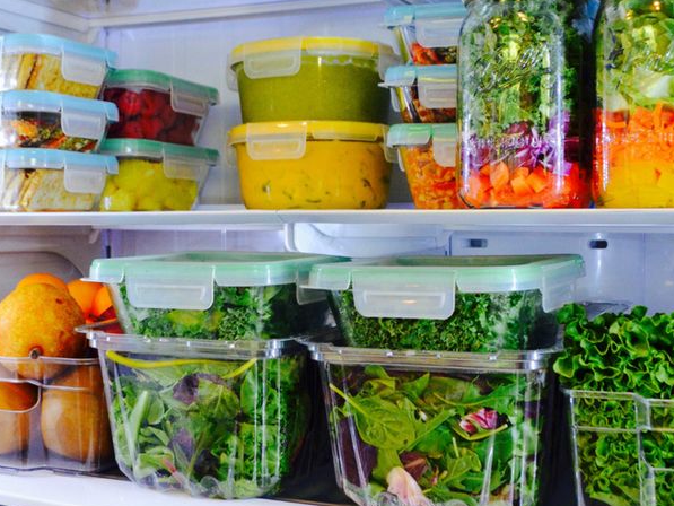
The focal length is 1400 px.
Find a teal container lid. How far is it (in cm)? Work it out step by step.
Pixel: (445, 280)
Endpoints: (309, 286), (584, 270)
Span in the image = √((584 - 309)² + (286 - 270)²) = 275 px
Actual span ≈ 18.3 cm
Distance = focal length · actual span / span in the image = 1400 · 18.3 / 275 = 93.2 cm
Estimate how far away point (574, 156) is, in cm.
90.4
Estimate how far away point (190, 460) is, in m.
0.983
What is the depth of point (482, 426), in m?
0.903
